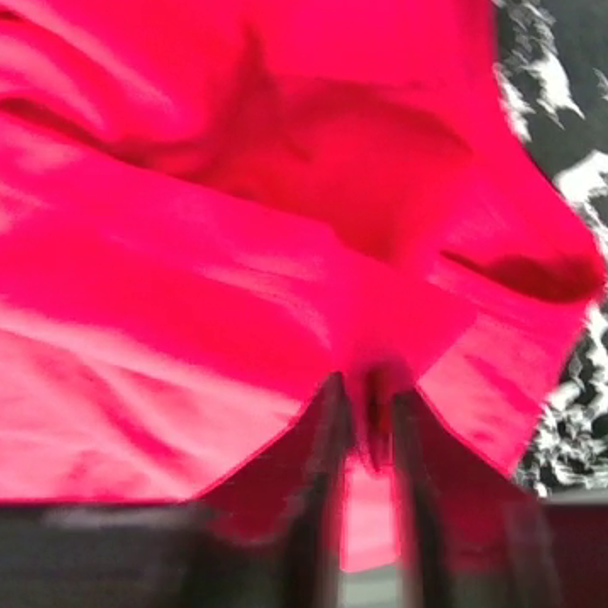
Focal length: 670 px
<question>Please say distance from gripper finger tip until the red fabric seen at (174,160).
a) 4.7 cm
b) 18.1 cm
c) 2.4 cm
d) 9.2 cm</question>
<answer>d</answer>
